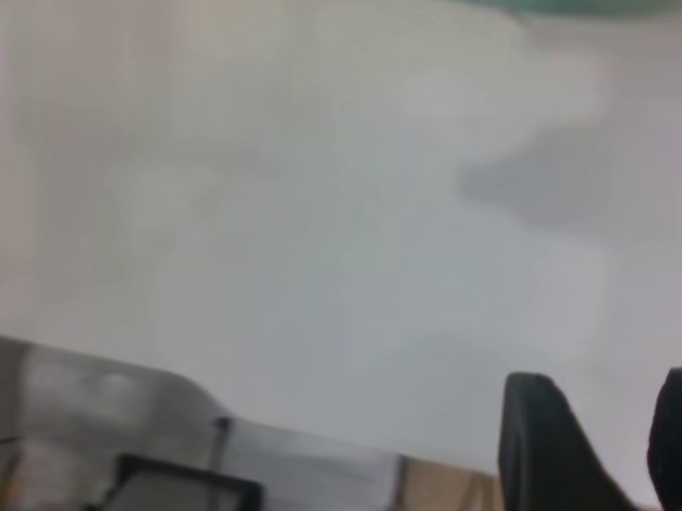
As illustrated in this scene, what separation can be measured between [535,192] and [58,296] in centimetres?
31.7

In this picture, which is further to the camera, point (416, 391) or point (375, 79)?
point (416, 391)

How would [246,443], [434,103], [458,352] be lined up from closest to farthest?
1. [434,103]
2. [458,352]
3. [246,443]

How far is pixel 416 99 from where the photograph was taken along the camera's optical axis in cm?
37.4

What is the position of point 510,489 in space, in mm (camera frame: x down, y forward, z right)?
(40, 115, 29)

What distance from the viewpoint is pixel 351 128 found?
385mm

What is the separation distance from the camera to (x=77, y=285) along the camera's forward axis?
1.464ft

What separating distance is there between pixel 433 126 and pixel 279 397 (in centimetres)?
20.3

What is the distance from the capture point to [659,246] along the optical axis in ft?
1.223

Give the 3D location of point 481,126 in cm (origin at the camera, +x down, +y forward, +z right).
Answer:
(-7.2, 37.2, 7.8)

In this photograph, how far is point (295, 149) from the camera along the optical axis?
395 mm

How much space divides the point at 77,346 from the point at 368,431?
208 millimetres

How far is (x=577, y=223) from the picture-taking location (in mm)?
377

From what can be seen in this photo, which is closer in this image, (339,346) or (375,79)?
(375,79)

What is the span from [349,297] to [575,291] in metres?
0.134

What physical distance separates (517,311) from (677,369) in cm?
9.7

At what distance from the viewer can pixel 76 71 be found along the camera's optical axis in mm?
407

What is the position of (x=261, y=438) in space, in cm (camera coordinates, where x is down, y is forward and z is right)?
(14.5, 52.3, -6.3)

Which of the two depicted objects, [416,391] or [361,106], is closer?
[361,106]

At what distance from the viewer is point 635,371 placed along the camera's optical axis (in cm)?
39.6

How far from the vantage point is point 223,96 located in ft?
1.293

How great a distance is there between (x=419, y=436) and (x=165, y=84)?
272 mm

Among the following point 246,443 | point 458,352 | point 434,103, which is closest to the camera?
point 434,103
